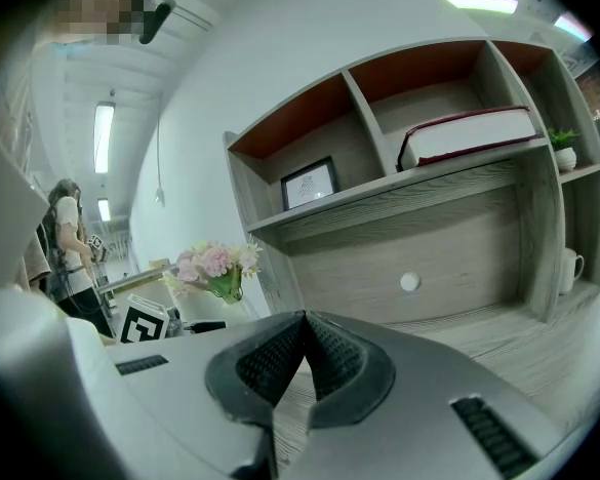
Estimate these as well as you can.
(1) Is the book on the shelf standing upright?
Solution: No, it's lying flat.
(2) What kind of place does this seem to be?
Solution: It is an indoor room with white walls, ceiling lights and a wooden-looking shelf unit.
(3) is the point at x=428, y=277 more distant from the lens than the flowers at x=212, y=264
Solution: yes
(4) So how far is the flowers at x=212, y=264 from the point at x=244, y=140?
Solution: 29.6 centimeters
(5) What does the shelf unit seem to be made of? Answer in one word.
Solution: Wood
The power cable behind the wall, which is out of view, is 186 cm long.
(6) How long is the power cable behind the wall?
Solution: 186 cm
